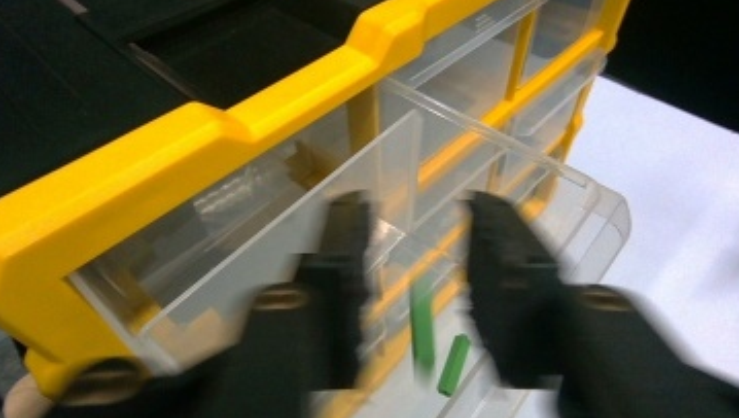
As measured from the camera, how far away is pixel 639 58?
1.205m

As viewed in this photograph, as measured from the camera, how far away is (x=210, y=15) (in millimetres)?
179

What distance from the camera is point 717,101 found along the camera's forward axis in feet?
3.671

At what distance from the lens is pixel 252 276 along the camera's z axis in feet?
0.420

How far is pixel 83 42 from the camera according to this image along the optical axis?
0.521ft

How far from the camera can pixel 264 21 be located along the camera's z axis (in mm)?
180

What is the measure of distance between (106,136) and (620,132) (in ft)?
1.992

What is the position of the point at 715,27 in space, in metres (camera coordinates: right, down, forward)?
(0.799, -0.419, 1.019)

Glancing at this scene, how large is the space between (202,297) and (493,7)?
0.169m

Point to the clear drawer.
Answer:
(567, 223)

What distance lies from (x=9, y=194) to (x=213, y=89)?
0.067m

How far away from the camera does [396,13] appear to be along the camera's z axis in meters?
0.161

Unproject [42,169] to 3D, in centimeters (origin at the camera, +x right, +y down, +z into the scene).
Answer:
(-8.6, -1.0, 11.7)

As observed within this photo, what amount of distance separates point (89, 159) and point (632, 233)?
0.504 metres

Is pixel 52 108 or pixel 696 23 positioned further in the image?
pixel 696 23

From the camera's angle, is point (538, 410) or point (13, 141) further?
point (538, 410)

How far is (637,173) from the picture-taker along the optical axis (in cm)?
52.9

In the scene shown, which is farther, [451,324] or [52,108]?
[451,324]
